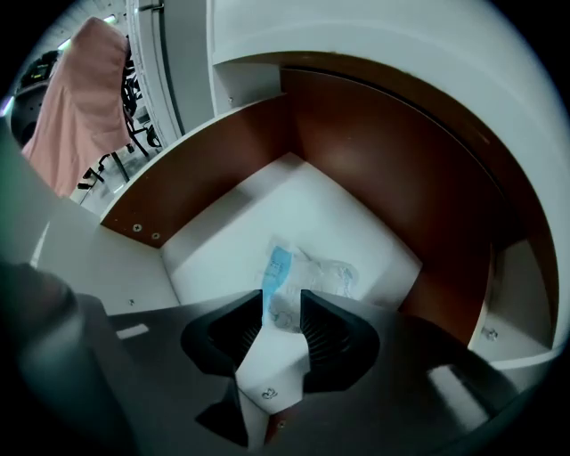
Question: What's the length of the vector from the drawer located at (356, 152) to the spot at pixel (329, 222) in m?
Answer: Roughly 0.094m.

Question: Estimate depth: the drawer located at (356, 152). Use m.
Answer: Roughly 0.138m.

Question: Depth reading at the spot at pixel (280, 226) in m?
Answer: Roughly 0.177m.

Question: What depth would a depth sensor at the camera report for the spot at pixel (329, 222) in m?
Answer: Roughly 0.174m.

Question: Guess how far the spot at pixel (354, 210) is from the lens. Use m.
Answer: Roughly 0.178m.

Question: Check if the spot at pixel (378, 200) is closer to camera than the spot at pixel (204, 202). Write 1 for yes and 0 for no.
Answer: 1

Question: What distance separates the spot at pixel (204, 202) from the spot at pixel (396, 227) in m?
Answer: Roughly 0.281m.

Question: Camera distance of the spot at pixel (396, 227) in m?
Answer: Roughly 0.154m.

